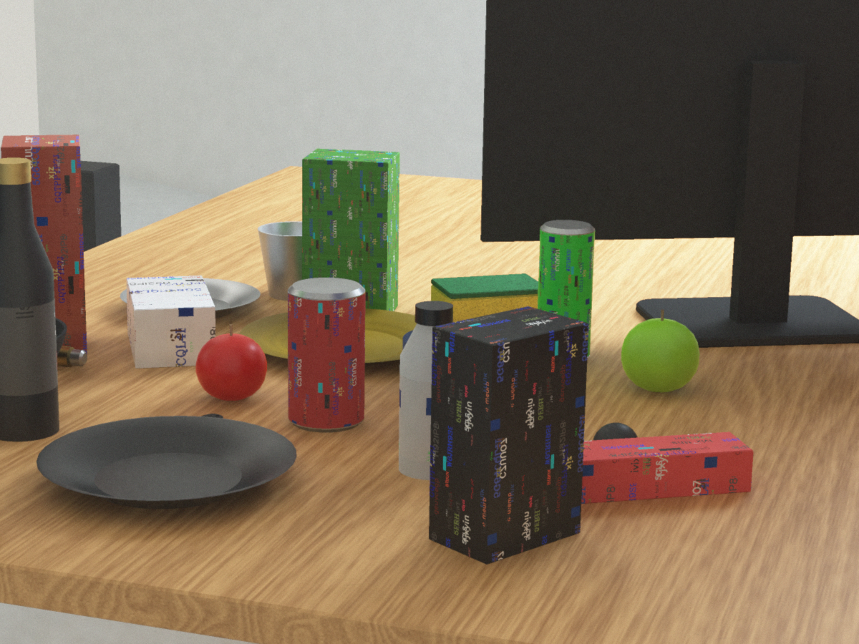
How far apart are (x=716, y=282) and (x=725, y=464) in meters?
0.720

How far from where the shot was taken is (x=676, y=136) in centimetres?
181.1

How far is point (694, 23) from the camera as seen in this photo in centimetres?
178.4

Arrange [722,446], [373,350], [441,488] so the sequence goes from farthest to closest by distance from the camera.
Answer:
[373,350] > [722,446] > [441,488]

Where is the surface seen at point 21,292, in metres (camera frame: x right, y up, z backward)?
(-0.332, 0.024, -1.441)

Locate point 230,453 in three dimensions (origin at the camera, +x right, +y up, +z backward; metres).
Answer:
(-0.161, -0.106, -1.431)

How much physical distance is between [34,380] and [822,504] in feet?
2.112

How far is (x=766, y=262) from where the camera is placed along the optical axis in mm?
1834

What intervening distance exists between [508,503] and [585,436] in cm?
28.7

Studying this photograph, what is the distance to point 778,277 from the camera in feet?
6.038

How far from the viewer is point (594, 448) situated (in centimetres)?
137.3

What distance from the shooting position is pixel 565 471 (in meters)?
1.269

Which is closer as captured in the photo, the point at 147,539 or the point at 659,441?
the point at 147,539

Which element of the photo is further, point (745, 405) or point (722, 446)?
point (745, 405)

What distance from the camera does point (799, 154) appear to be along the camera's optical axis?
1837 millimetres

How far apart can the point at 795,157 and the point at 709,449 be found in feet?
1.748

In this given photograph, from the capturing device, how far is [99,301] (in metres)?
1.931
